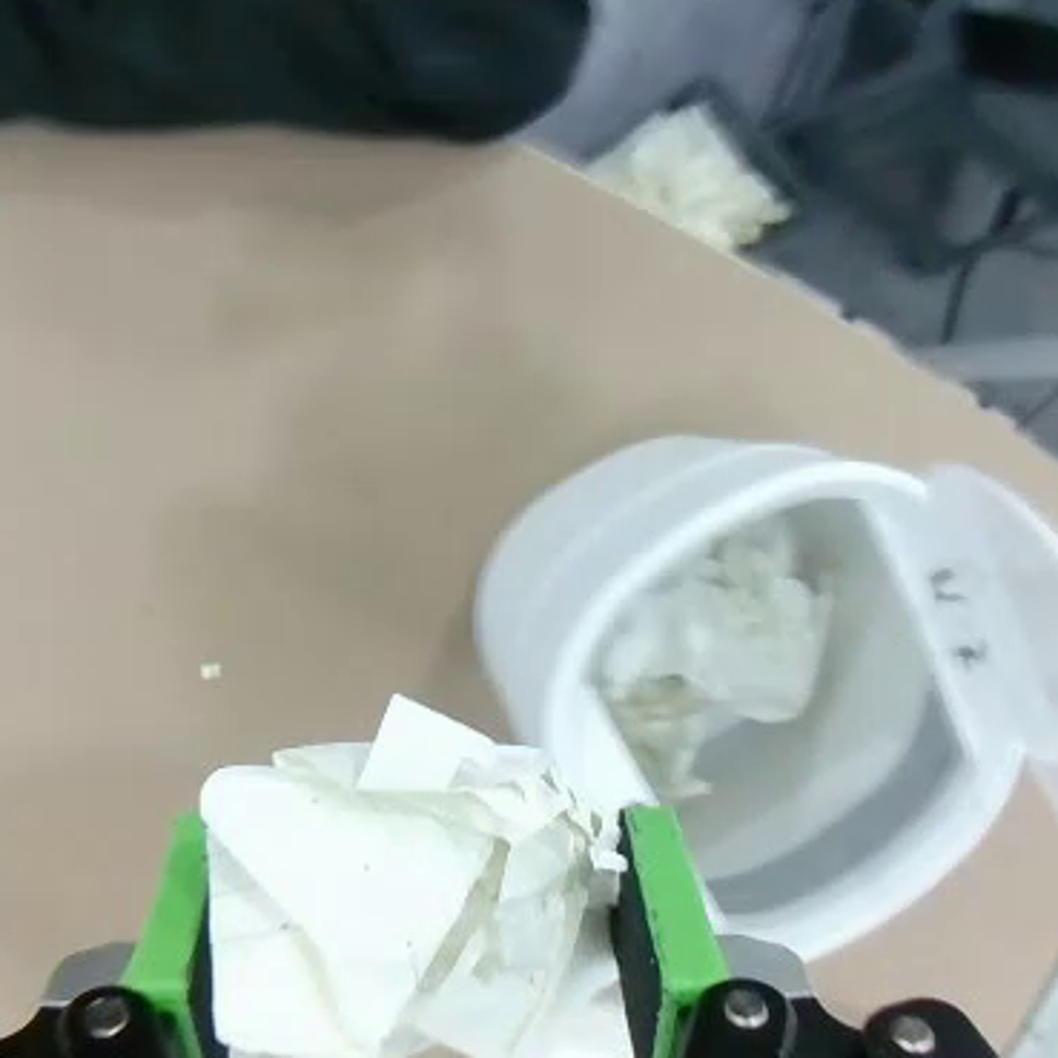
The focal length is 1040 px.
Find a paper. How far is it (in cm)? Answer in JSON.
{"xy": [402, 878], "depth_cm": 13.1}
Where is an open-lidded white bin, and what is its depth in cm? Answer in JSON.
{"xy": [976, 663], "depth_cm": 27.2}
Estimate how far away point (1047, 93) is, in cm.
85.5
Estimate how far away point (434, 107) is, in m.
0.30
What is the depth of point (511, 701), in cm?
33.8
